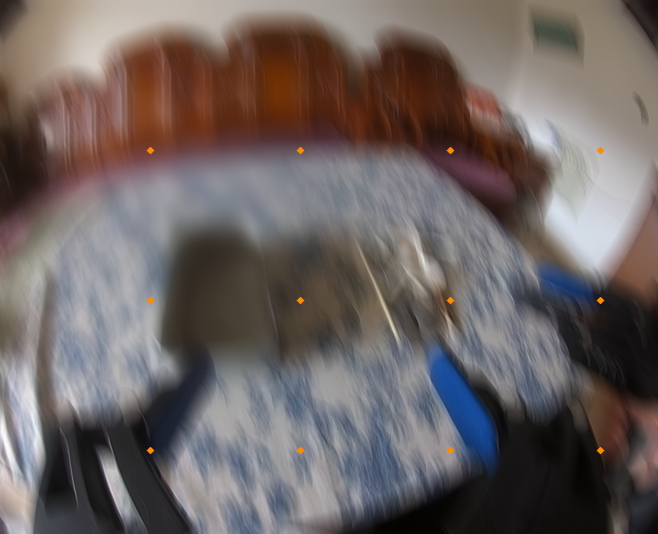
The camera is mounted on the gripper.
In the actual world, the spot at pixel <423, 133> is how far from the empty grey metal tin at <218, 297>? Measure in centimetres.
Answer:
90.5 cm
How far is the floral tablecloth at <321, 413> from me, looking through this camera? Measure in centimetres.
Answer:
23.7 cm
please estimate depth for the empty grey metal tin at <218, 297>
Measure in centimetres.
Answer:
33.2 cm
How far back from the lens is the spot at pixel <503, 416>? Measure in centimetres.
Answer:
6.3 cm
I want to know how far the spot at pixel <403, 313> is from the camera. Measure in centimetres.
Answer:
33.2 cm
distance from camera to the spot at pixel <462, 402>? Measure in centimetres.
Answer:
8.1 cm
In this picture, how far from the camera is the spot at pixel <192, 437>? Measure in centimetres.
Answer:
19.9 cm
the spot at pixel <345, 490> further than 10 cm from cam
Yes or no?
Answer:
yes
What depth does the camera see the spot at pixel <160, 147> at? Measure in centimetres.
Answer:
109.4 cm
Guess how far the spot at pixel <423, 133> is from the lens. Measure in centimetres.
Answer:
86.2 cm
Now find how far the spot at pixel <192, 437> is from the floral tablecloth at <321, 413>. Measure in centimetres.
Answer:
13.4 cm
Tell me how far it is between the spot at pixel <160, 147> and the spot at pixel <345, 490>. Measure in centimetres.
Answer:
151.9 cm
